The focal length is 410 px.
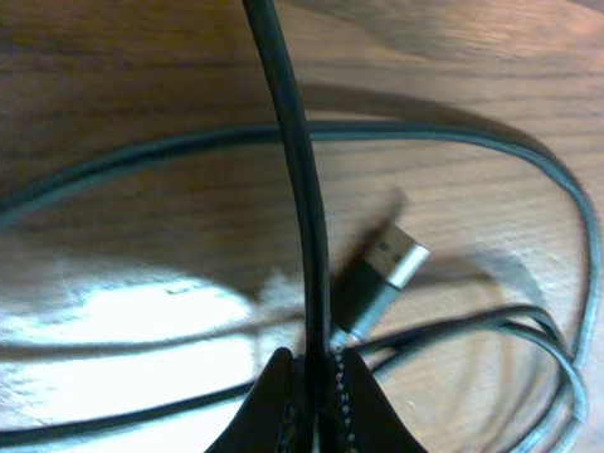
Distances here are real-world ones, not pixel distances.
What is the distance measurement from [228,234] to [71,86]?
4.3 cm

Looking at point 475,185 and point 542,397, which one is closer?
point 475,185

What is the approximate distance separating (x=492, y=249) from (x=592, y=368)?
0.411ft

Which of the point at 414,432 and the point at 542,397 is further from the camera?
the point at 542,397

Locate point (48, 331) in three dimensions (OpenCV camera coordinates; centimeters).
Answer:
(-5.6, 2.3, 9.1)

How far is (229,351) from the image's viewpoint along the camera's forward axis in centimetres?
11.1

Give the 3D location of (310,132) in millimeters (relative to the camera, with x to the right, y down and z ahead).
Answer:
(2, -21, 91)

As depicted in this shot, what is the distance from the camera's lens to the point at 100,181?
8.1cm

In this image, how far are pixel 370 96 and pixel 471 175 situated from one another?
4.2cm

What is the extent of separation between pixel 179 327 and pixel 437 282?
0.260 ft

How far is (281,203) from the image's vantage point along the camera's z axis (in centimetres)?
9.8

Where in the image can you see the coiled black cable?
(295, 164)

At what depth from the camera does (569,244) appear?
0.483 ft

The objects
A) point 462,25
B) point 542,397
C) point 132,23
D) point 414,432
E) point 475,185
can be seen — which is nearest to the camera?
point 132,23

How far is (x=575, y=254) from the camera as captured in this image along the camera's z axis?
0.498ft

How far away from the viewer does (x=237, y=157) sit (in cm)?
8.9

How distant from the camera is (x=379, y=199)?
10.8cm

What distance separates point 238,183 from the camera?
0.092 m
